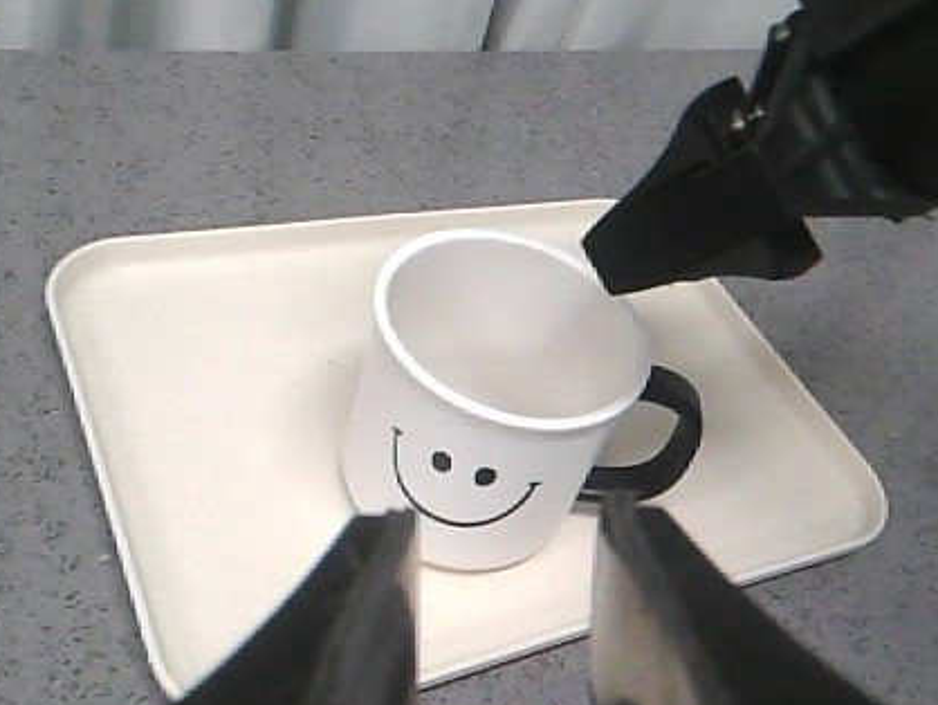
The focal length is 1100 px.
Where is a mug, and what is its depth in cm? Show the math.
Location: (503, 364)
Edges: (498, 566), (559, 251)
Size in pixels = sqrt((559 - 498)**2 + (566 - 251)**2) = 321 px
Real size ~ 11.1 cm
Depth = focal length * real size / size in pixels = 1100 * 11.1 / 321 = 38.0 cm
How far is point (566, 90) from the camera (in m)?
0.66
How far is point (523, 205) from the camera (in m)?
0.56
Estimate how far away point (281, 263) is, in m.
0.47
